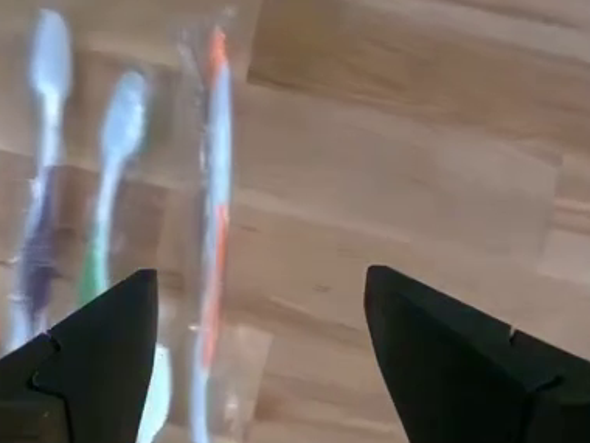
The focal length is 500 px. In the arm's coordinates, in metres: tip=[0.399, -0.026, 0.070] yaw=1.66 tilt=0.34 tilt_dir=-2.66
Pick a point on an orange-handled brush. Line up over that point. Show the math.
Orange-handled brush: at (211, 215)
Where the gripper would land: (279, 240)
Gap right in the picture: about -0.024 m
Gap up in the picture: about 0.008 m
Picture right, in the arm's axes = (cos(yaw), sin(yaw)) = (cos(1.66), sin(1.66)) = (-0.089, 0.996)
Picture up, in the arm's axes = (-sin(yaw), cos(yaw)) = (-0.996, -0.089)
Move = gap right * picture right + gap up * picture up = -0.024 * (-0.089, 0.996) + 0.008 * (-0.996, -0.089) = (-0.006, -0.025) m
New position = tip + move = (0.399, -0.026) + (-0.006, -0.025) = (0.393, -0.051) m
Length of the move = sqrt((-0.006)^2 + (-0.025)^2) = 0.026 m
Lined up before moving (within 0.02 m)? 0.026 >= 0.02, so no
